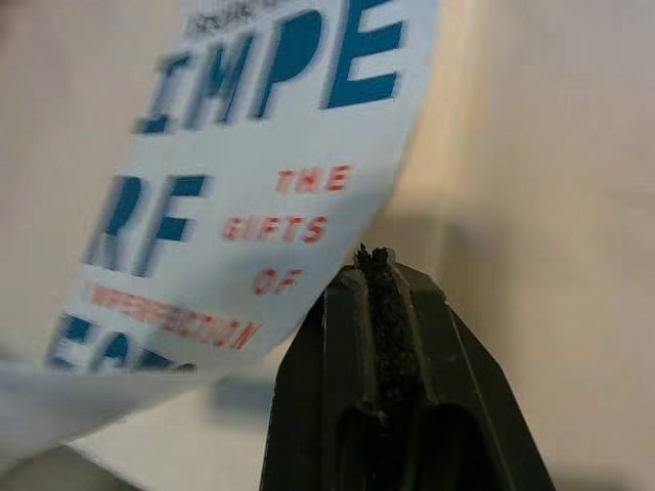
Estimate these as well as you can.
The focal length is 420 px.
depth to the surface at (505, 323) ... 4.1 in.
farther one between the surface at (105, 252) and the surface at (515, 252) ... The surface at (105, 252).
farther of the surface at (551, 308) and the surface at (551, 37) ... The surface at (551, 37).
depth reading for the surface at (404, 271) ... 3.7 in.
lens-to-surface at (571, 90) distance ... 4.6 in.
